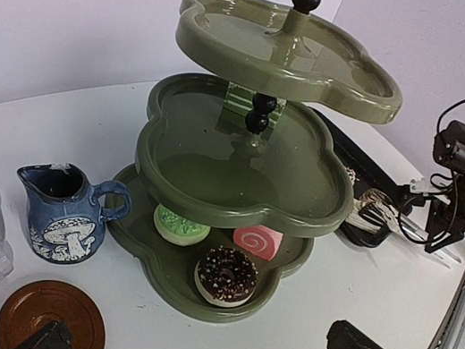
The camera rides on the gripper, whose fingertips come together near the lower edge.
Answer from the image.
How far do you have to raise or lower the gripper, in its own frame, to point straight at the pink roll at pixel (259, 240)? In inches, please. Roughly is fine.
5 inches down
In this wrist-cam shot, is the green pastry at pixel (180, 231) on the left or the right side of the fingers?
left
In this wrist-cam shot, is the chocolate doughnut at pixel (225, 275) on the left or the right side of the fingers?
right
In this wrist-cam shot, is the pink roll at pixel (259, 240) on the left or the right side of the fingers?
right
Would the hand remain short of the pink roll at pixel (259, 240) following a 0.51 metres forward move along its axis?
no
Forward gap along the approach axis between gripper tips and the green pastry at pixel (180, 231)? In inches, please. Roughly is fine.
roughly 9 inches
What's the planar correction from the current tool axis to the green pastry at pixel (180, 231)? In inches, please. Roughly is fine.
1 inch left, 4 inches down
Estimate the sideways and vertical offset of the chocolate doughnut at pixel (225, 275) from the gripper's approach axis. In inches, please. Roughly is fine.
1 inch right, 5 inches down
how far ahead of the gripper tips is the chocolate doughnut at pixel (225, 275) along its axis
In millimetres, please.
roughly 176 millimetres
